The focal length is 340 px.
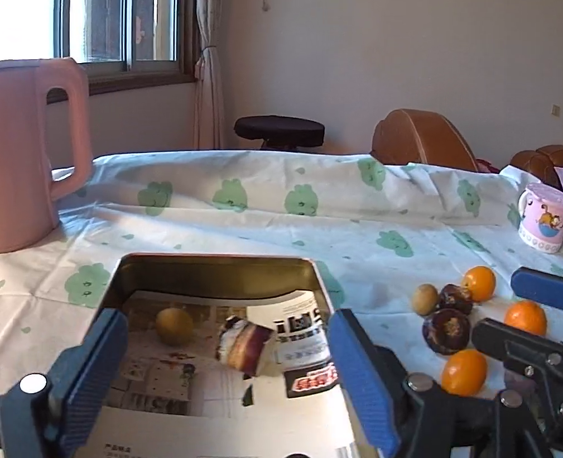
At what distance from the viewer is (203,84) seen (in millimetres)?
2184

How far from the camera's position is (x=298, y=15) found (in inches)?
86.04

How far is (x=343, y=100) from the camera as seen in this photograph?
241.0 cm

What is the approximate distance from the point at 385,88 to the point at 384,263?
233.4 cm

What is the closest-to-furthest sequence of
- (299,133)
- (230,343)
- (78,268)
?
1. (230,343)
2. (78,268)
3. (299,133)

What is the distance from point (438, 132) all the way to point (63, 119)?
1.603 meters

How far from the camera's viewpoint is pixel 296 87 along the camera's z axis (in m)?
2.420

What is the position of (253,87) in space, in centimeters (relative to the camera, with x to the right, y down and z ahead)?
(-18.9, -108.5, 246.0)

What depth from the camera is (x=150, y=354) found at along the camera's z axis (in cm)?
21.1

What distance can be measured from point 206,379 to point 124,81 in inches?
65.46

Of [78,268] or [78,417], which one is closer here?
[78,417]

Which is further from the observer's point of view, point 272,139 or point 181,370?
point 272,139

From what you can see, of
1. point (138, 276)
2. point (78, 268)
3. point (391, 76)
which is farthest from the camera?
point (391, 76)

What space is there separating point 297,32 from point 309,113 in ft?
2.066

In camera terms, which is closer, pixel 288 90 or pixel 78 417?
pixel 78 417

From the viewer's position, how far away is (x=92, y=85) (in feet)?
3.983

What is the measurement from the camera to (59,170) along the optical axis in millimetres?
360

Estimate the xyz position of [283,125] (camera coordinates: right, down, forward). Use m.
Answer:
(0.026, -0.655, 2.116)

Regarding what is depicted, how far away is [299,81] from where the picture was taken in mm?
2401

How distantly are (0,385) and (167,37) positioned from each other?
2.349m

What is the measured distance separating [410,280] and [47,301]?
342mm

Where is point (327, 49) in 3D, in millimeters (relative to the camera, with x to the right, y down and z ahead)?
(384, -1313, 2269)

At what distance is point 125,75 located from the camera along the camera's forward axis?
4.972 feet
